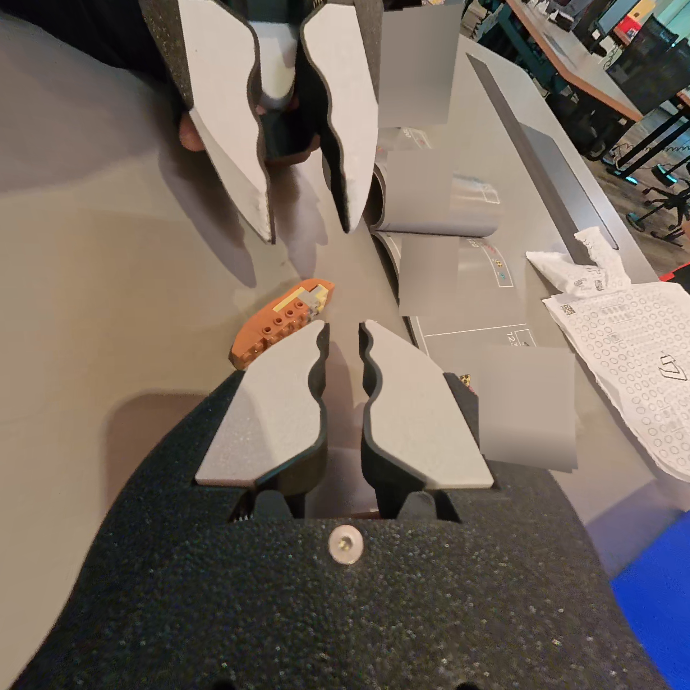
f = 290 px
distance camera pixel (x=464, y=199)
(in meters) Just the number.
0.243
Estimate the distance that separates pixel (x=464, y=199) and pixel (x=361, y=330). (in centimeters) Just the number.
19.3
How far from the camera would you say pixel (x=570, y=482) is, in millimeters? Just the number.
200
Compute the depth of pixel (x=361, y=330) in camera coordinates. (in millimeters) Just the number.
120
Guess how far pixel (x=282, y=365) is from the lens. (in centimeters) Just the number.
9.7
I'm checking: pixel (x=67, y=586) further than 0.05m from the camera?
Yes.
